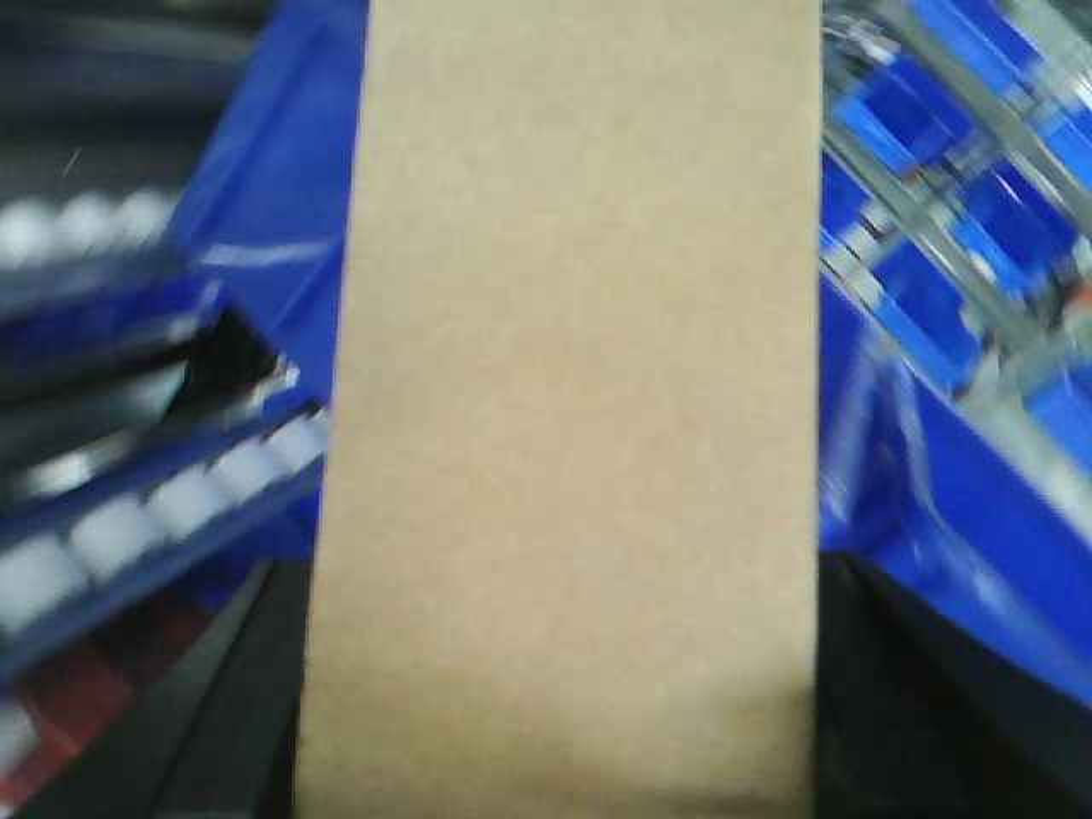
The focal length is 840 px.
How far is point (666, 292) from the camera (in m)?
0.09
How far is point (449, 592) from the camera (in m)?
0.09
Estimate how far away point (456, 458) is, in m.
0.09
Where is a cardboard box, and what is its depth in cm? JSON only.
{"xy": [563, 410], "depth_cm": 9.3}
